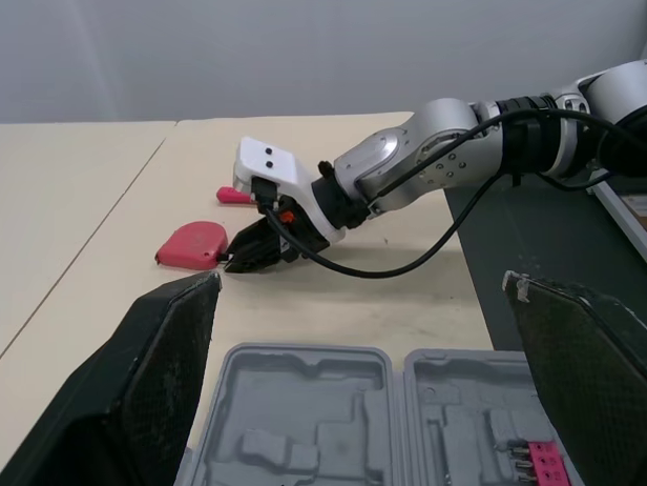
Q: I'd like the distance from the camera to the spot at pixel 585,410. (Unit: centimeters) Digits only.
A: 7
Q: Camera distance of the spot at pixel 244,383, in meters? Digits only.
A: 0.30
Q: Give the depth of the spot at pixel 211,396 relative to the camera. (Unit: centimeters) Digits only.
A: 29
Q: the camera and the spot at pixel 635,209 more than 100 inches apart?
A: no
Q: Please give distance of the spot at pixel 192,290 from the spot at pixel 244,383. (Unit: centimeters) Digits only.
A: 23
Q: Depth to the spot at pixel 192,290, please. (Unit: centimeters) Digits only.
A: 8
